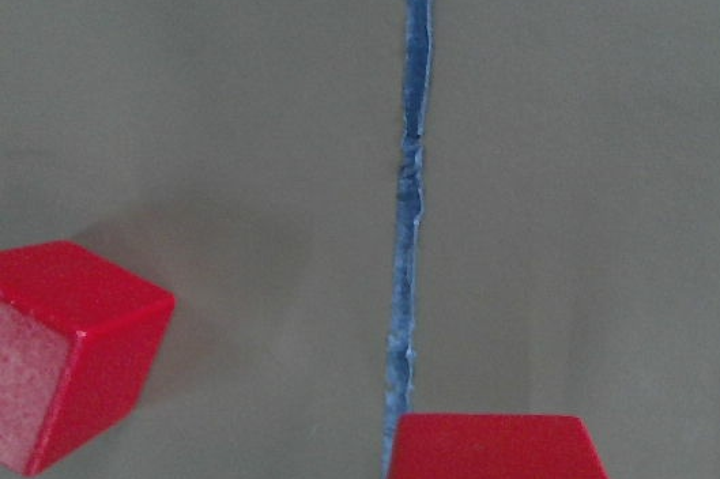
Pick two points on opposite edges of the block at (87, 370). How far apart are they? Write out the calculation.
Physical size ~ 6.4 cm
Edges: (87, 251), (87, 440)
Apparent size = 440 - 251 = 189 px
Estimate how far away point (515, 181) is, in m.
0.207
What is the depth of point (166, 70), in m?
0.220
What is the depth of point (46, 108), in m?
0.227
